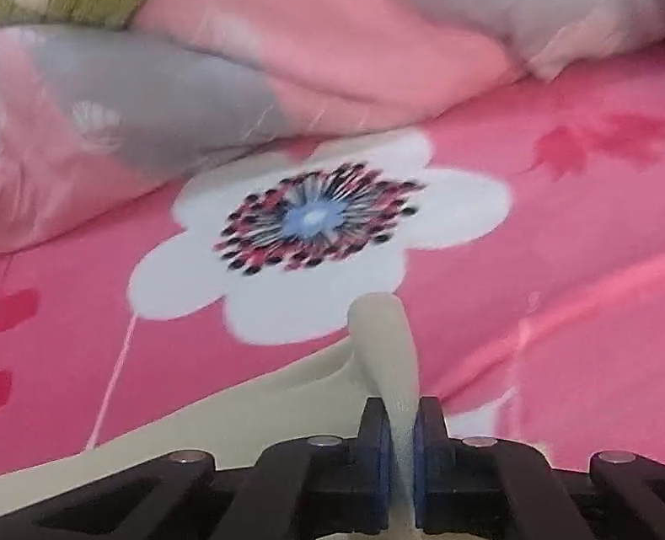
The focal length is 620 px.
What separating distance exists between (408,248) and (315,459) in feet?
0.858

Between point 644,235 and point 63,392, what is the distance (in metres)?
0.325

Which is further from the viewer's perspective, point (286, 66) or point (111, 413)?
point (286, 66)

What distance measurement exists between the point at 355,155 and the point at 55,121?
23.0 centimetres

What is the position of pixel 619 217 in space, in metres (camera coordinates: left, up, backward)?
(-0.157, 0.029, -0.321)

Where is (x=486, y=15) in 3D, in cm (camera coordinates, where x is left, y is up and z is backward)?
(-11.1, 18.9, -43.0)

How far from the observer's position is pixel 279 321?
323 millimetres

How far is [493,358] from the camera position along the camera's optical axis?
0.827 ft

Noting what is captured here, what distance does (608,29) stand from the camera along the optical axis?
0.454m

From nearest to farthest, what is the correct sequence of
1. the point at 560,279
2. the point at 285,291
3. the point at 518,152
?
the point at 560,279
the point at 285,291
the point at 518,152

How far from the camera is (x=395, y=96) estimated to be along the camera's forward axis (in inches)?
17.97

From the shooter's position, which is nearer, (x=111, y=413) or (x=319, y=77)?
(x=111, y=413)

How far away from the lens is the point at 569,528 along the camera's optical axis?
0.067m

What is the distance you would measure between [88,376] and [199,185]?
0.646 feet

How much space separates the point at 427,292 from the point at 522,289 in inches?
1.85

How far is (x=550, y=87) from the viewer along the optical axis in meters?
0.483

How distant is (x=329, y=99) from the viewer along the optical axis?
451 millimetres

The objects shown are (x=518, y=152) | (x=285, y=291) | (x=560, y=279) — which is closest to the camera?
(x=560, y=279)

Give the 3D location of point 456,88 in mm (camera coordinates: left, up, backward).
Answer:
(-94, 141, -467)

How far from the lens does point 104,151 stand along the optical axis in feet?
1.456

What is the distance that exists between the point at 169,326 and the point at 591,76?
1.277 ft

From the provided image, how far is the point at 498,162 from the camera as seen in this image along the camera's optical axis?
410 millimetres
